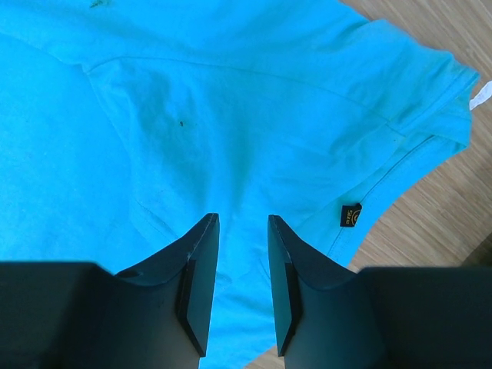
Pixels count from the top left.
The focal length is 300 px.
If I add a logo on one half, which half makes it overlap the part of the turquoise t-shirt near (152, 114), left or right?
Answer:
left
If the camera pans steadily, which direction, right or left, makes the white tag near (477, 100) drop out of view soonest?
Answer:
left
